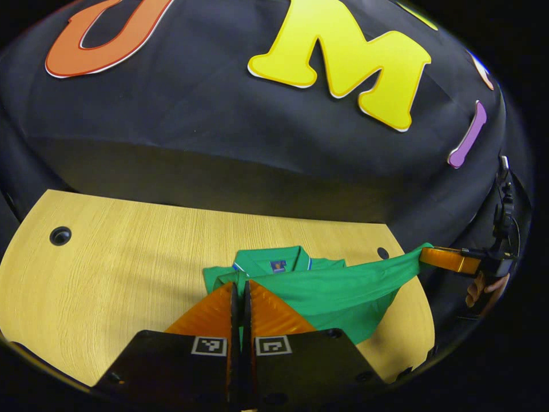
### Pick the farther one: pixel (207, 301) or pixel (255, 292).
Pixel (255, 292)

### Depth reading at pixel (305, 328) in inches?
About 2.8 in

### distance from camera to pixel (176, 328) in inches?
About 2.3 in

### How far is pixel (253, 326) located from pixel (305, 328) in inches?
About 1.1 in

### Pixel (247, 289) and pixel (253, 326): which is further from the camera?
Pixel (247, 289)

